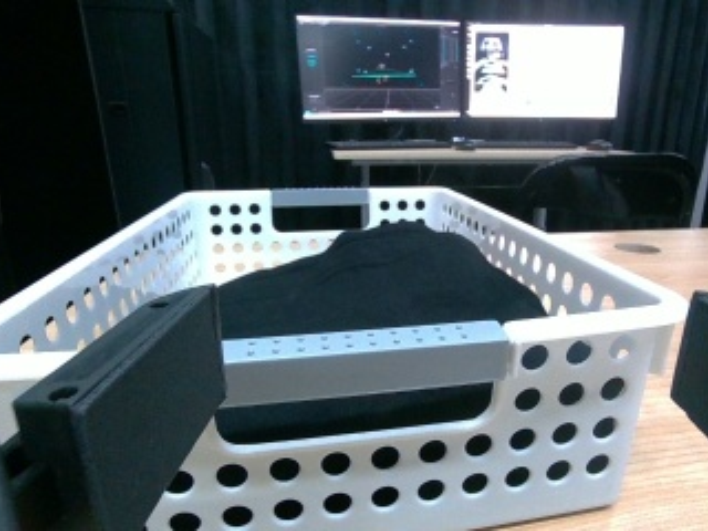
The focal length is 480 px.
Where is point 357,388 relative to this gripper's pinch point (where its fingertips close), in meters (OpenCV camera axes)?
(-0.020, 0.026, 0.018)

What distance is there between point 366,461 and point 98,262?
141 millimetres

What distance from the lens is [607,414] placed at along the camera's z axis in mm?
155

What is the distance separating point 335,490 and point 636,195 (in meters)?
1.071

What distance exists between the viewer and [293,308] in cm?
25.4

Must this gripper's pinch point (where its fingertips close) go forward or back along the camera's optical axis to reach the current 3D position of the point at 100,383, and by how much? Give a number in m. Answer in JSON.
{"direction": "back", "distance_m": 0.053}

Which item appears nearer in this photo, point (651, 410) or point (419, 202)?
point (651, 410)

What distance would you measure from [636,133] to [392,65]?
50.89 inches

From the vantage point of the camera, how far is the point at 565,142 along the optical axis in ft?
6.351

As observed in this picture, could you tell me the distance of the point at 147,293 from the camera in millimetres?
271

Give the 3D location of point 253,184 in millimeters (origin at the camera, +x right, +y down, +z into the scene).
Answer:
(-425, -347, 2102)

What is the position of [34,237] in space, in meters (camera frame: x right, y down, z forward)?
(-0.806, -0.070, 1.283)

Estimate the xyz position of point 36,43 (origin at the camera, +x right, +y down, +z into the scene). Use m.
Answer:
(-0.724, -0.511, 1.160)

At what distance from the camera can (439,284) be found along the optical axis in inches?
9.84

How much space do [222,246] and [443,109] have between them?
1.560 metres

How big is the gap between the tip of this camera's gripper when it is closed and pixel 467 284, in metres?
0.145

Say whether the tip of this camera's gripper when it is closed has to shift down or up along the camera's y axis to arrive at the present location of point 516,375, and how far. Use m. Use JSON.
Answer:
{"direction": "down", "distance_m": 0.026}

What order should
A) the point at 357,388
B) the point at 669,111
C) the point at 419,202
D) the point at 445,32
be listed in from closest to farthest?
the point at 357,388 → the point at 419,202 → the point at 445,32 → the point at 669,111

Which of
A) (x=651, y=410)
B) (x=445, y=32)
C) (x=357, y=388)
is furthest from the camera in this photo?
(x=445, y=32)

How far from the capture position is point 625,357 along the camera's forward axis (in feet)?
0.483

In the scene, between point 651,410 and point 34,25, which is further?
point 34,25

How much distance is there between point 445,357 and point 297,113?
2039 millimetres

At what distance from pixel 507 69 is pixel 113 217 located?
1.421 meters

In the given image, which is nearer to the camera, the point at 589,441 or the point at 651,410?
the point at 589,441

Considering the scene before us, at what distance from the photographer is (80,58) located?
1175 millimetres

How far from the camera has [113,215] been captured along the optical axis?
1294 mm

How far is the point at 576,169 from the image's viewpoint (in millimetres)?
964
